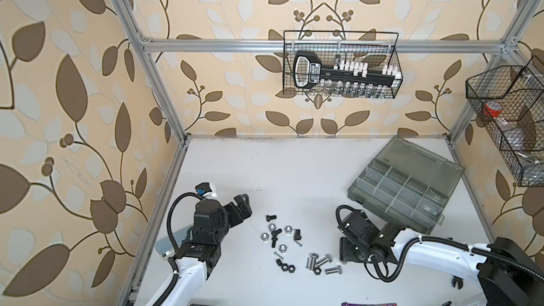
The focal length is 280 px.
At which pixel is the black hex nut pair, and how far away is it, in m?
(285, 267), 0.875 m
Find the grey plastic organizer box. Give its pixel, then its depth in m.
(407, 183), 1.059 m
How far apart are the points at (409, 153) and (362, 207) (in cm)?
34.5
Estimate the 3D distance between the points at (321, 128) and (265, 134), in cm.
24.6
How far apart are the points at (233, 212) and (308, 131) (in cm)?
60.2
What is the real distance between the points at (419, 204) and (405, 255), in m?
0.457
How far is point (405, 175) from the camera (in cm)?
103.9
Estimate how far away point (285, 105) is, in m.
1.136
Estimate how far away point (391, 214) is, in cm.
98.8
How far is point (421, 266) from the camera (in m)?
0.569
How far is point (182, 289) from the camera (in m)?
0.515
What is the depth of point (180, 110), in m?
1.169
